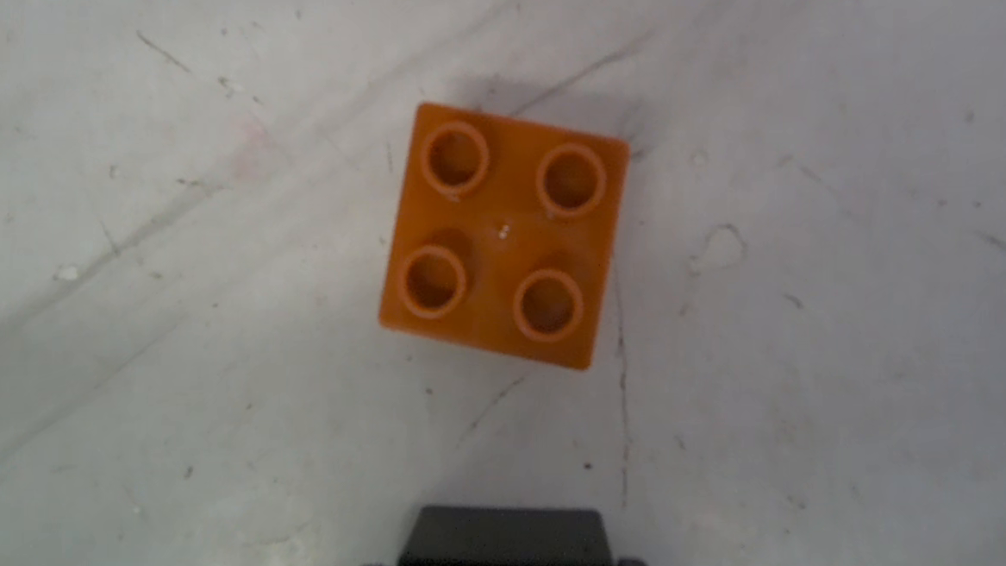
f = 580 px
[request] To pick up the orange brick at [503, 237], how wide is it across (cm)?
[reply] Approximately 3.1 centimetres.
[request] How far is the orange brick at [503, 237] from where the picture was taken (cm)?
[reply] Approximately 8.4 centimetres.
